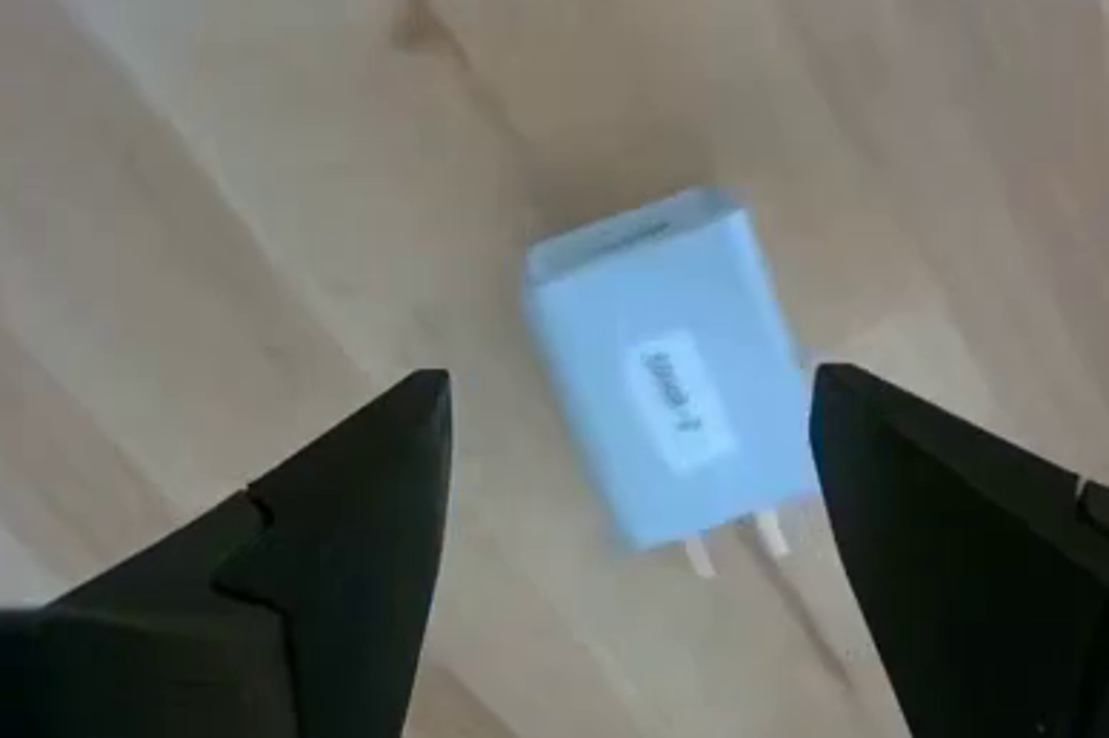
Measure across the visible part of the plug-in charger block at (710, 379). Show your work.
Physical span: about 3.5 cm
Edges: (570, 429), (794, 350)
Apparent span = sqrt((794 - 570)^2 + (429 - 350)^2) = 238 px
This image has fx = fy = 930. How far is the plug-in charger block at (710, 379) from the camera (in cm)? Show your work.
Depth = focal length * physical span / apparent span = 930 * 3.5 / 238 = 13.7 cm
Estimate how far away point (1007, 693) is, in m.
0.069
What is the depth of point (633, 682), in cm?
18.1
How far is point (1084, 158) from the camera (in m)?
0.153
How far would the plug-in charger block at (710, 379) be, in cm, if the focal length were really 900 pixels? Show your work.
Depth = focal length * physical span / apparent span = 900 * 3.5 / 238 = 13.2 cm
